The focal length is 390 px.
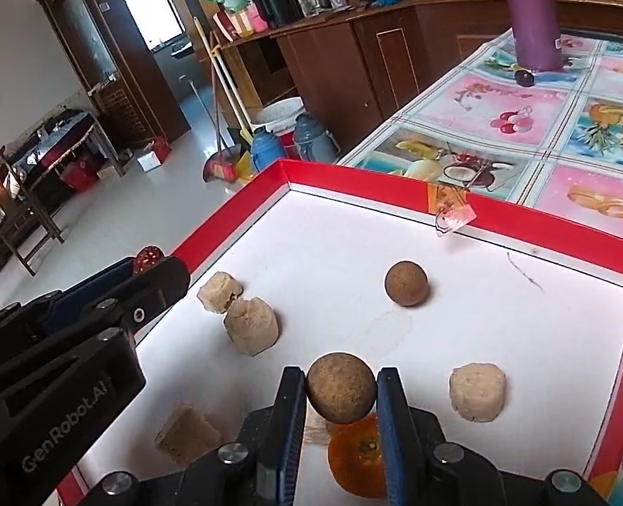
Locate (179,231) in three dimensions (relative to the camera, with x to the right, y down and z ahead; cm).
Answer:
(-69.8, -12.1, 198.7)

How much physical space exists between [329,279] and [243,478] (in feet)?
0.52

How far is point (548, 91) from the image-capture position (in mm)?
328

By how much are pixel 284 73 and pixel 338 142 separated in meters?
0.64

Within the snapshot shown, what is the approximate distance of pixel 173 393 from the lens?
198mm

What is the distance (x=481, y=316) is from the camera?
0.17m

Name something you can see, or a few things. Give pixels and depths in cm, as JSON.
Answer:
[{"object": "orange", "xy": [358, 467], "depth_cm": 11.9}, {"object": "round brown fruit", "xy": [342, 395], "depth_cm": 10.9}]

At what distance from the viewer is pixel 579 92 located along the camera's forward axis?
1.018 ft

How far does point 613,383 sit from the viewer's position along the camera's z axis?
0.408ft

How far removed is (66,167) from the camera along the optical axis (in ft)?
10.79

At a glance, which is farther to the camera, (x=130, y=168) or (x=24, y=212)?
(x=130, y=168)

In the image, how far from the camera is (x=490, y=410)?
0.13 m

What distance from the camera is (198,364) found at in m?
0.21

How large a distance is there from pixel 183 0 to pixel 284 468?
227.0cm

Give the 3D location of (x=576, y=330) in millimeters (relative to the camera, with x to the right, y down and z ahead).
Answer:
(124, 35, 150)

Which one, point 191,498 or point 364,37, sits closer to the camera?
point 191,498

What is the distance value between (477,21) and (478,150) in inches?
43.27

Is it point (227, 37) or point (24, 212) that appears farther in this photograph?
point (24, 212)
